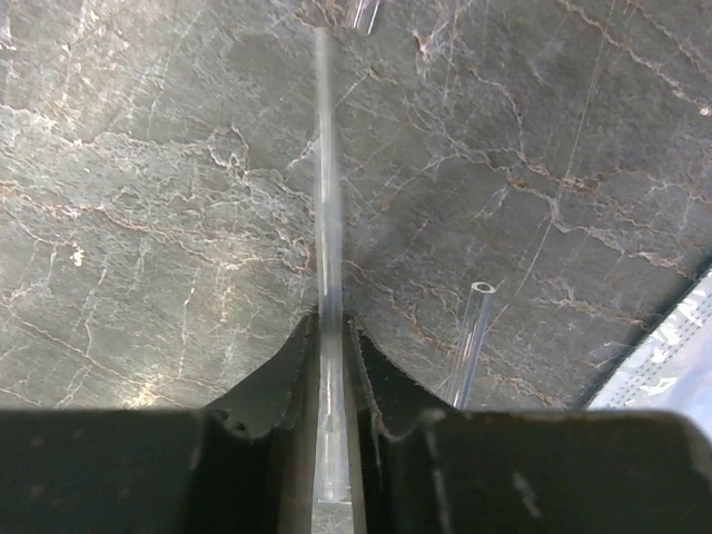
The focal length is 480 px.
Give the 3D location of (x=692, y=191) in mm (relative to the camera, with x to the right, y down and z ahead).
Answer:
(96, -22, 141)

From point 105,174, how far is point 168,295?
0.130ft

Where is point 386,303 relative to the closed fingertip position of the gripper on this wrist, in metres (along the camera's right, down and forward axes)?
(0.017, -0.006, 0.002)

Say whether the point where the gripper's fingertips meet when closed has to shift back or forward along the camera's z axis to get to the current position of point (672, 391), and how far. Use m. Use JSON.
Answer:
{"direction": "forward", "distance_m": 0.019}

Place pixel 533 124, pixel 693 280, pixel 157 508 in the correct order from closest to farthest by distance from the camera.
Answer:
pixel 157 508, pixel 533 124, pixel 693 280

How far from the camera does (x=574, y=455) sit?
33 mm

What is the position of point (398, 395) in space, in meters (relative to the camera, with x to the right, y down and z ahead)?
(0.007, 0.022, 0.084)

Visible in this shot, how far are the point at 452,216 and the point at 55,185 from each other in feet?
0.37

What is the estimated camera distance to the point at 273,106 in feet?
0.41

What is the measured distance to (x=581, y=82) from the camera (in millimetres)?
126

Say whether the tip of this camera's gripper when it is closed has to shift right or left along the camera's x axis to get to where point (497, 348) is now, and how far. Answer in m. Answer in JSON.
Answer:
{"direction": "right", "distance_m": 0.055}

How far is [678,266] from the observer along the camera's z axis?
0.15 metres

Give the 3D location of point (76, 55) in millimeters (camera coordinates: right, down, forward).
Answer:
(-70, -53, 116)

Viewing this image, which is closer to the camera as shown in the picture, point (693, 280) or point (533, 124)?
point (533, 124)

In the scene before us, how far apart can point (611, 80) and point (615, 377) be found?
96mm

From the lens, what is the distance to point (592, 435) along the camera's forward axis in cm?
3.4

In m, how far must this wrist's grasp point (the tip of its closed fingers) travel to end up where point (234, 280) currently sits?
0.03

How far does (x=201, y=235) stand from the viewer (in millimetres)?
138

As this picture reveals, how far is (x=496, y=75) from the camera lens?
12.4 centimetres

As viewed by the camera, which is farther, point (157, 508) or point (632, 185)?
point (632, 185)

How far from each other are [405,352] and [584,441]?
12.7 cm

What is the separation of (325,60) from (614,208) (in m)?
0.09

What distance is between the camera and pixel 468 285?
0.491 feet

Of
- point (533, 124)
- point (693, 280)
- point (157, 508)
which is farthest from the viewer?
point (693, 280)

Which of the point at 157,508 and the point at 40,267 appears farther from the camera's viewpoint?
the point at 40,267

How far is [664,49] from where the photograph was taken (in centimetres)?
12.4

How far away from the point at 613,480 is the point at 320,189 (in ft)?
0.37
